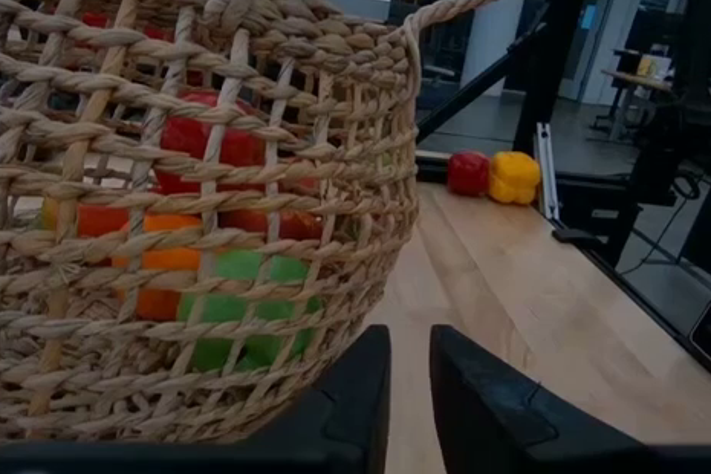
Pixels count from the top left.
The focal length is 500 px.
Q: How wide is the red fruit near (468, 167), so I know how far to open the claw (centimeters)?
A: about 5 cm
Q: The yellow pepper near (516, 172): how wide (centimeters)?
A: about 7 cm
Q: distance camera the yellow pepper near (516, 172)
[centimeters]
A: about 67 cm
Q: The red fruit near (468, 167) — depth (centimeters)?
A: about 67 cm
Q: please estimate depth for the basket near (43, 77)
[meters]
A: about 0.18 m
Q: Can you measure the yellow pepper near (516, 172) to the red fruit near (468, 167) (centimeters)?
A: about 6 cm
